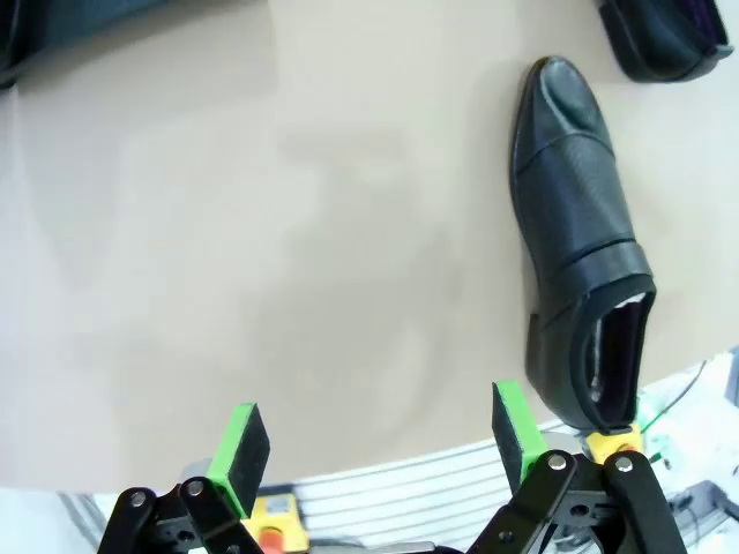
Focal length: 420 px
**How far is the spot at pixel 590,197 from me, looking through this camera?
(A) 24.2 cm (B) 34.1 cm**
(A)

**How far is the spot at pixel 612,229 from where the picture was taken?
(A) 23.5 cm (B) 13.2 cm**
(A)

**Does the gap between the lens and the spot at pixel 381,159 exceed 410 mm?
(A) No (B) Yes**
(A)

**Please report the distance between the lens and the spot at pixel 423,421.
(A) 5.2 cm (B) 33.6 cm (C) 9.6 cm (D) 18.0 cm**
(B)

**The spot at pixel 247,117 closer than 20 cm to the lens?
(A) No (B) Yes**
(A)

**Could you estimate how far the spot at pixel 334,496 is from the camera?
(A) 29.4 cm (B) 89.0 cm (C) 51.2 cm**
(C)

